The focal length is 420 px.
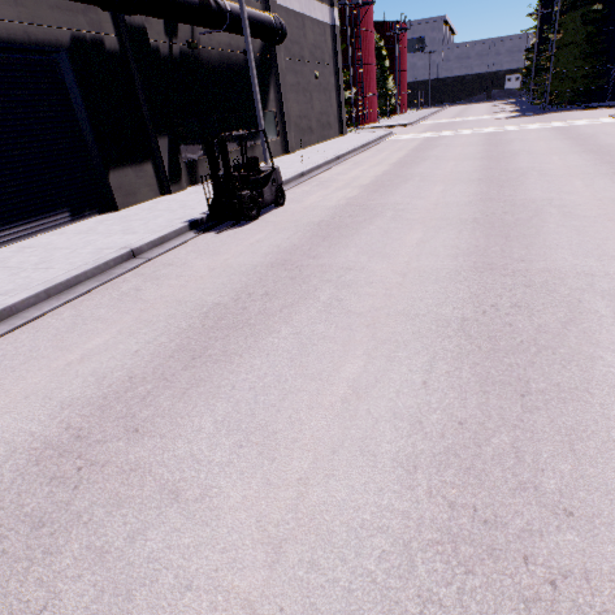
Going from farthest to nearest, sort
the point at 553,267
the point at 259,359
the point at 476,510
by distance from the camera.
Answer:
the point at 553,267 > the point at 259,359 > the point at 476,510

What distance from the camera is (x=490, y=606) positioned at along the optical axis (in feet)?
7.47

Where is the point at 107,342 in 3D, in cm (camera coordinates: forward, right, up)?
(599, -279, -51)

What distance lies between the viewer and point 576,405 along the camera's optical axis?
11.9 feet

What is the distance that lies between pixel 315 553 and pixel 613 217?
9.06 meters

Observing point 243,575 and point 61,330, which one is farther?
point 61,330

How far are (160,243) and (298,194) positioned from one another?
5947mm

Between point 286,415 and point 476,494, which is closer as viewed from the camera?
point 476,494

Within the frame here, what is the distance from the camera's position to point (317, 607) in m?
2.42

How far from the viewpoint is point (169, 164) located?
51.7ft

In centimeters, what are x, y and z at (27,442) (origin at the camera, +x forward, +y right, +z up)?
(420, -273, -134)

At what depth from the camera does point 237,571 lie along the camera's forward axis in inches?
106

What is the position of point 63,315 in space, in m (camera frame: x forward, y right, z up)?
(7.11, -4.02, -0.14)

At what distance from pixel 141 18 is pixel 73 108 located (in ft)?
13.7

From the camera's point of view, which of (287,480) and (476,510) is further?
(287,480)

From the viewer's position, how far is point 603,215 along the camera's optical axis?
28.0ft

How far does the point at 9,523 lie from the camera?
3324mm

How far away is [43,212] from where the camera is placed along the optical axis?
473 inches

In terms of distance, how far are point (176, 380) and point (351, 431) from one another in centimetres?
225

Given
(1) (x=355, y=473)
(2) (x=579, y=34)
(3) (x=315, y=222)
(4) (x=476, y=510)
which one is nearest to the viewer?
(4) (x=476, y=510)

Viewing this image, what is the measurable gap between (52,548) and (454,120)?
46783 millimetres

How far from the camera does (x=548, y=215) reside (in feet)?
29.5

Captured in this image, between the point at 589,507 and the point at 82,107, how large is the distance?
14840 millimetres
